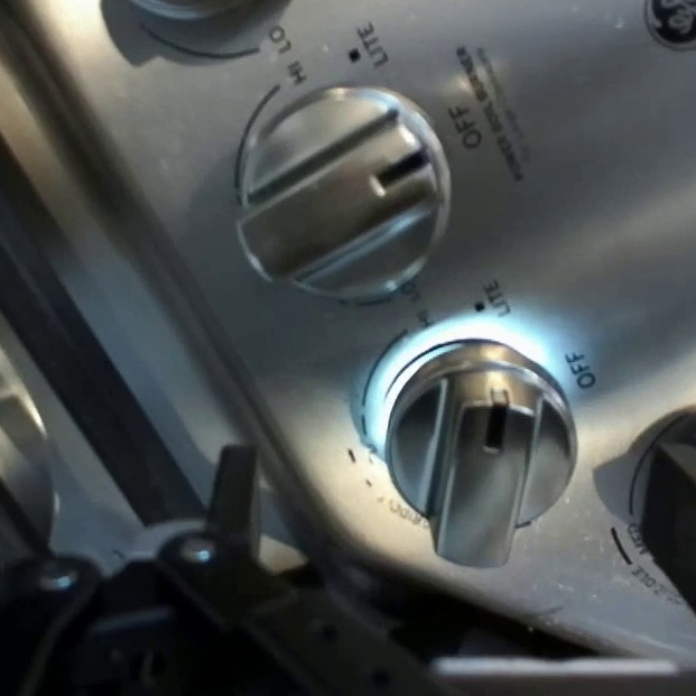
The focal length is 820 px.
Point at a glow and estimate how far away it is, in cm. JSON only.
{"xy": [473, 327], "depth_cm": 19.5}
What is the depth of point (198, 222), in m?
0.20
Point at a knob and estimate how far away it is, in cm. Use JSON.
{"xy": [343, 161], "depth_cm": 14.8}
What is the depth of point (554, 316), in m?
0.19
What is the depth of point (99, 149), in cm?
19.8
